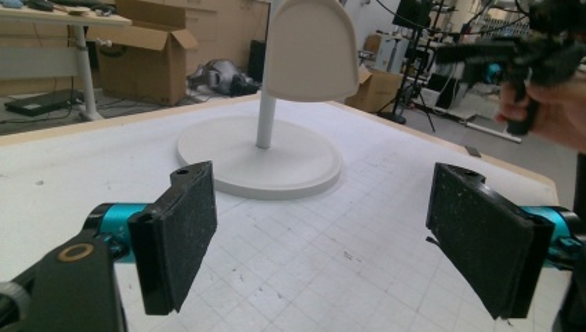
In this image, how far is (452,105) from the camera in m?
3.50

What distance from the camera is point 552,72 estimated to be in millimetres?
293

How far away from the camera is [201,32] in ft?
9.38

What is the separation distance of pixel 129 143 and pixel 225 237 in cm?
20.3

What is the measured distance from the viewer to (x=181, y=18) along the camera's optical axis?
226.4 cm

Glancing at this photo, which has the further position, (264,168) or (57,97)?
(57,97)

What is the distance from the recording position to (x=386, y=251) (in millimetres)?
271

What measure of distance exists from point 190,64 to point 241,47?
0.71 m

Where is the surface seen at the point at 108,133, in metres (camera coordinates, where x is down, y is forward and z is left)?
(-0.042, 0.381, 0.236)

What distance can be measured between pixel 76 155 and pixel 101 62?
229.2cm

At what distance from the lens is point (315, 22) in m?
0.30

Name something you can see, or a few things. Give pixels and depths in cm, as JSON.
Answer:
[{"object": "mat", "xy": [311, 242], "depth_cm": 26.5}]

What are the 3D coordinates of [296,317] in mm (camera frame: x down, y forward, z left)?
(101, 199, -2)

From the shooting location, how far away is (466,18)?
3.76 metres

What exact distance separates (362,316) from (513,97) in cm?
30.1

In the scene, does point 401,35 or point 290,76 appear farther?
point 401,35

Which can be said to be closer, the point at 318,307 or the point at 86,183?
the point at 318,307

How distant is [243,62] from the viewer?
3463 mm
